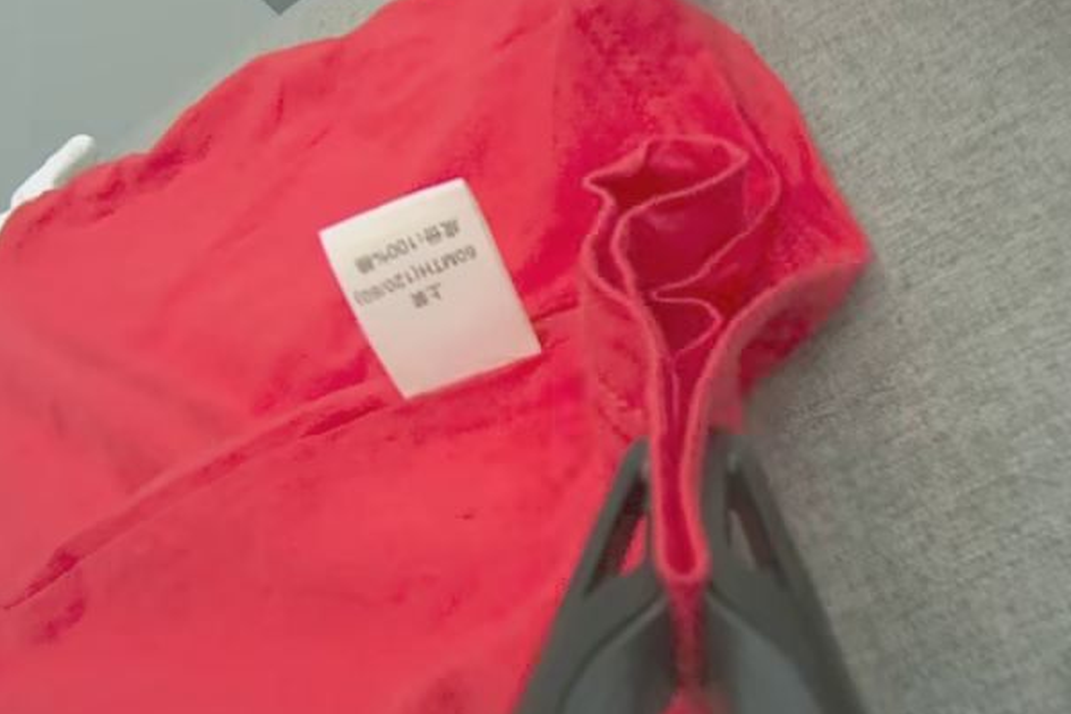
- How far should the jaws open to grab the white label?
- 0.027 meters
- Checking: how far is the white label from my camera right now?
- 0.143 meters
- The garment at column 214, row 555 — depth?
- 0.168 meters
